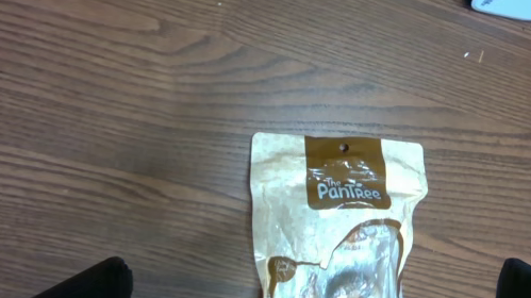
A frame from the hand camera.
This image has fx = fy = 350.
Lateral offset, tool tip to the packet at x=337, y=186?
Roughly 0.024 metres right for the packet at x=337, y=186.
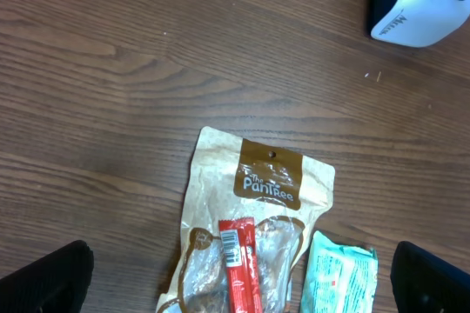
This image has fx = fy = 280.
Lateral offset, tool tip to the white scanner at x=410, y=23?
Roughly 0.185 metres right for the white scanner at x=410, y=23.
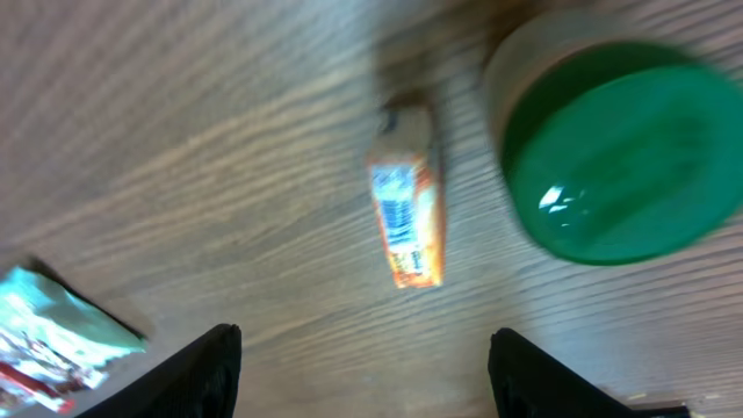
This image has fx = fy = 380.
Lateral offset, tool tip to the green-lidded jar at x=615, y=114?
Roughly 0.063 metres right for the green-lidded jar at x=615, y=114.
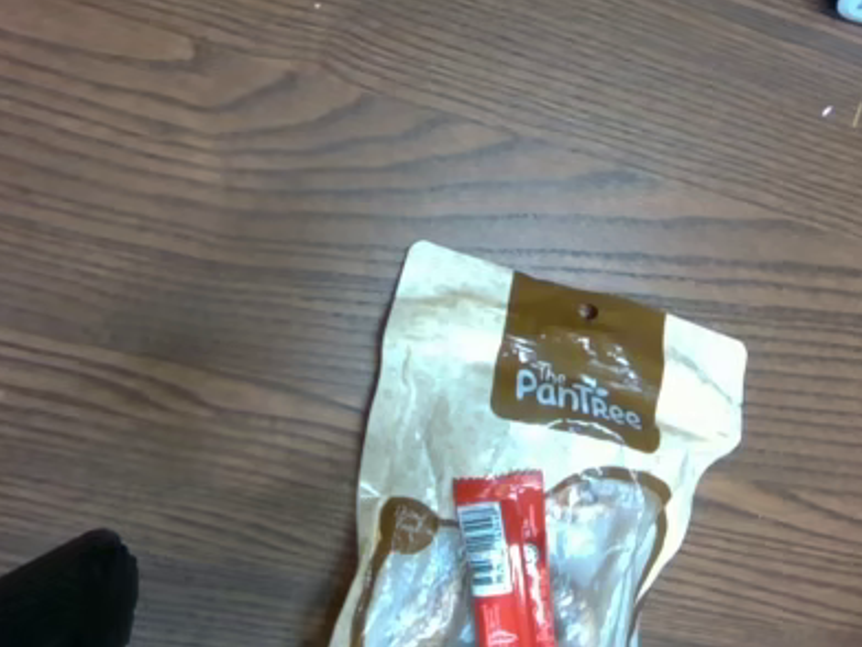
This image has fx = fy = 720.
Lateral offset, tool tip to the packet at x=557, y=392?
Roughly 0.021 metres right for the packet at x=557, y=392.
